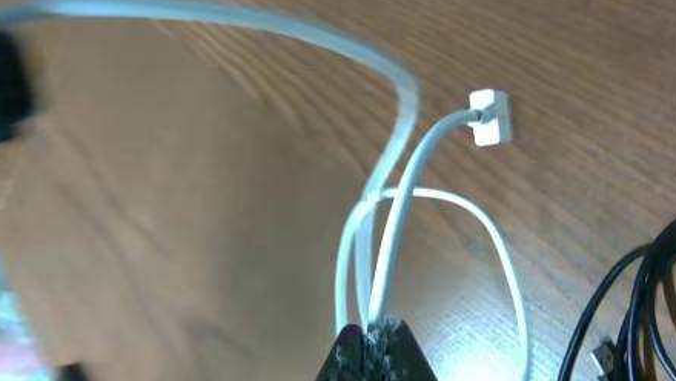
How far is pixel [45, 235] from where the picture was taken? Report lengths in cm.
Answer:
68.2 cm
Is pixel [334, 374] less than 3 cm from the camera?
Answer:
no
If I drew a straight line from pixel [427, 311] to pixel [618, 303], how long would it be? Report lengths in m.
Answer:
0.114 m
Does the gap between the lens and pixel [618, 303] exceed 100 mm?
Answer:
yes
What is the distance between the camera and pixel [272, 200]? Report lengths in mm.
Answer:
423 mm
